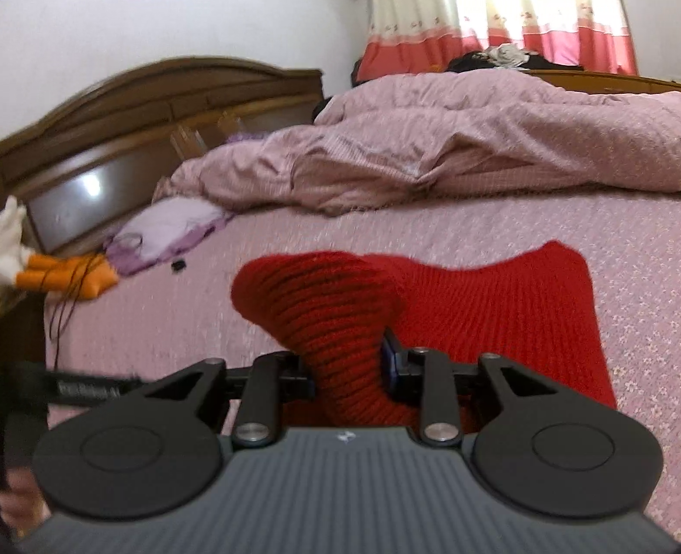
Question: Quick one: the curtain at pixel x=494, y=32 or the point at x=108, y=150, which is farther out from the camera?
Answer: curtain at pixel x=494, y=32

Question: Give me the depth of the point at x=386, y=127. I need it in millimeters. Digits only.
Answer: 631

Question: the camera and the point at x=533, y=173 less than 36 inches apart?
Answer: Yes

